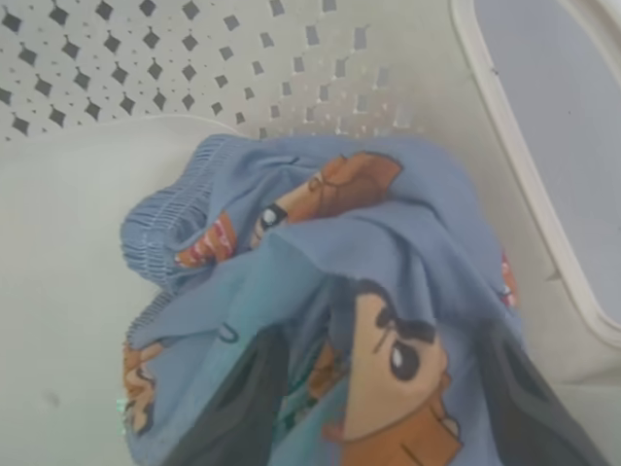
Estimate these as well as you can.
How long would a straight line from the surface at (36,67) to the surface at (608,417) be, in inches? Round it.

About 7 inches, straight-line.

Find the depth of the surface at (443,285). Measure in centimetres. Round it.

I'd say 10 centimetres.

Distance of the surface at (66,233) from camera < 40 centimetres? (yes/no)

yes

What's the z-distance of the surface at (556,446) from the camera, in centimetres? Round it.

The camera is 6 centimetres from the surface at (556,446).

